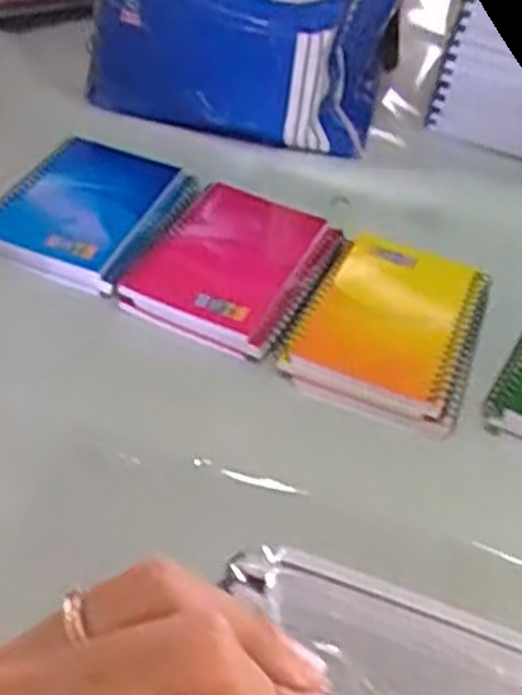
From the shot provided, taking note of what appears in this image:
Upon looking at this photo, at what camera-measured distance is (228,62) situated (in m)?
0.567

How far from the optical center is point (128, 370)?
44.5 cm

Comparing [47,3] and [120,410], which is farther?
[47,3]

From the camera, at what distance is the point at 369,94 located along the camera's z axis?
2.142 ft

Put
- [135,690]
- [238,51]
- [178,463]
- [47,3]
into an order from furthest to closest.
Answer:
[47,3], [238,51], [178,463], [135,690]

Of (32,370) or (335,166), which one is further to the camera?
(335,166)

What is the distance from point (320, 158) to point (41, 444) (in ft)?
1.005

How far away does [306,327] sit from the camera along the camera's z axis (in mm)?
478

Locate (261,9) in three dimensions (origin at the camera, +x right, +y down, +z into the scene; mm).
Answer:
(0, -208, 528)

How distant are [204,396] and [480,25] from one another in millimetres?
360

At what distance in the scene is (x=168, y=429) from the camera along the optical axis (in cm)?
42.3

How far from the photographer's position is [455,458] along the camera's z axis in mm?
438

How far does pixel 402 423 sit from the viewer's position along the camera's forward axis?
44.3 cm

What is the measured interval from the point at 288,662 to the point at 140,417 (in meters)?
0.237

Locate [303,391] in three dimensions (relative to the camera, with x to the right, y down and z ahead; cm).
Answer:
(2.2, 2.2, 45.2)

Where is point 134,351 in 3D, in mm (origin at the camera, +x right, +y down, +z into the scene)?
(-67, 2, 454)

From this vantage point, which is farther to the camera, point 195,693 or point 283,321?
point 283,321

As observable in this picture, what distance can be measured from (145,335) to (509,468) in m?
0.198

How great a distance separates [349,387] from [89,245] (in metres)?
0.175

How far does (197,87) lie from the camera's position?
0.589 m

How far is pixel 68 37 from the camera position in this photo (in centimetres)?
69.3

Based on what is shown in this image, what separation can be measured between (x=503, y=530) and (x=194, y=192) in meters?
0.280

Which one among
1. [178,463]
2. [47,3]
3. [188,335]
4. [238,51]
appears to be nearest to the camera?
[178,463]
